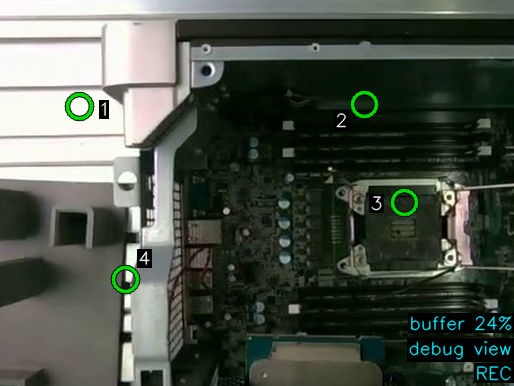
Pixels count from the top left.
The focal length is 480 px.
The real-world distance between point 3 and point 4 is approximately 229 mm.
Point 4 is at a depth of 385 mm.
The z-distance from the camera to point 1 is 394 mm.
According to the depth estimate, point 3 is 359 mm from the camera.
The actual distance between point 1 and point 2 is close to 227 mm.
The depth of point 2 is 352 mm.
